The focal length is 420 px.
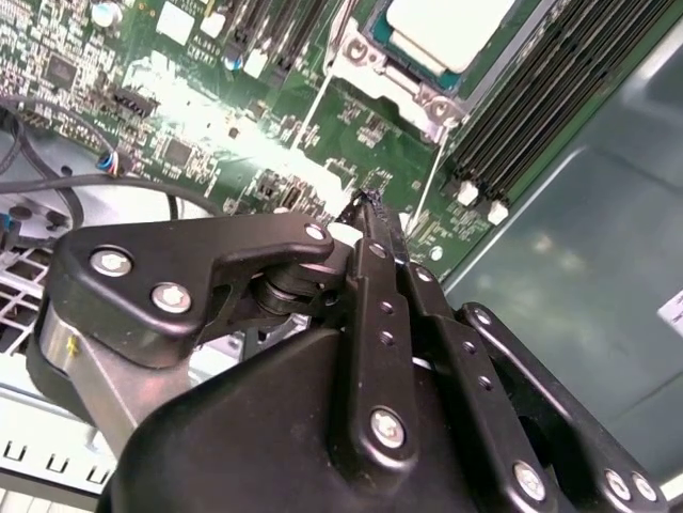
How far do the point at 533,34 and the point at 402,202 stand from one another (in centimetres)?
9.7

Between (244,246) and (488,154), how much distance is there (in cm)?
15.7

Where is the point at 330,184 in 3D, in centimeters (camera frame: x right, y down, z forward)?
(-0.5, -3.6, 22.1)

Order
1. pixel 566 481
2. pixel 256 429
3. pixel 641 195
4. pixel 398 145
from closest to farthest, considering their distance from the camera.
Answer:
1. pixel 256 429
2. pixel 566 481
3. pixel 641 195
4. pixel 398 145

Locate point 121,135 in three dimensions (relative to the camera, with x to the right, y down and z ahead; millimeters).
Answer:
(-107, -57, 204)

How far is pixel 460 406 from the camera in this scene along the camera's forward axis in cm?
8.2

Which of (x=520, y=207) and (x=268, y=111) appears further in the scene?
(x=520, y=207)

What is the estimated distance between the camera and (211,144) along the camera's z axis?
0.208 metres

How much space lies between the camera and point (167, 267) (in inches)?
3.08

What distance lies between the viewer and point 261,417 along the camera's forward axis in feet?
0.212

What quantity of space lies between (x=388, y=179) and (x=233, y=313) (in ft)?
0.448

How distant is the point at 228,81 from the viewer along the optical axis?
19.4cm

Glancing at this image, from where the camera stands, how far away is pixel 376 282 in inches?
4.21

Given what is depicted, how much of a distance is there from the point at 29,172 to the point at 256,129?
12.6 cm

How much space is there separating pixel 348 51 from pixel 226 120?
6.6 cm

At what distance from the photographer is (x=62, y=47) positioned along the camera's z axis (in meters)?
0.184

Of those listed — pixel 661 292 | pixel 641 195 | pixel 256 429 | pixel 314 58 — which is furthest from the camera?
pixel 314 58

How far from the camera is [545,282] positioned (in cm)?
18.8

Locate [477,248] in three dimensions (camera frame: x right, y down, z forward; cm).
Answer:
(7.8, -0.3, 24.0)

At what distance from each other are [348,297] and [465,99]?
138mm

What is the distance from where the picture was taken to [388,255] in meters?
0.127

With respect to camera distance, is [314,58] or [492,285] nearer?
[314,58]
